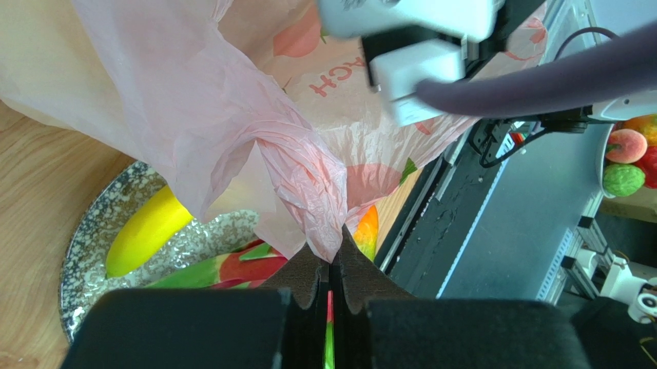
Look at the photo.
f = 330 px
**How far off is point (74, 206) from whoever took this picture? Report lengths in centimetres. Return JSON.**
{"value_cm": 25}

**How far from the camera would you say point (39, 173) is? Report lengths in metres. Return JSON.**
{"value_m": 0.24}

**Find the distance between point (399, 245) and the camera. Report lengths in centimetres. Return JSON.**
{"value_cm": 47}

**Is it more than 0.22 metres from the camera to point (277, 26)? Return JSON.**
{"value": true}

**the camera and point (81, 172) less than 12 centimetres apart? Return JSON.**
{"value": false}

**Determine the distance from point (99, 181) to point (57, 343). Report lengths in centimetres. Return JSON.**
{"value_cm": 13}

